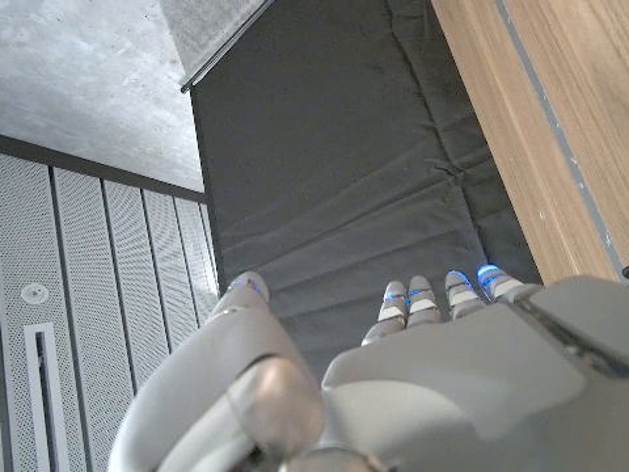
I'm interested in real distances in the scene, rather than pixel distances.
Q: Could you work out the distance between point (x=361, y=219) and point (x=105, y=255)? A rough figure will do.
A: about 50 inches
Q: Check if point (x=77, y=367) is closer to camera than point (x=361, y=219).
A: no
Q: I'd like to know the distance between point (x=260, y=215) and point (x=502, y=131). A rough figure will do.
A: about 27 inches
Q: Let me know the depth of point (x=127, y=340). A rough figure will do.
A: about 54 inches
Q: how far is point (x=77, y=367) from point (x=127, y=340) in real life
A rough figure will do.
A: about 8 inches
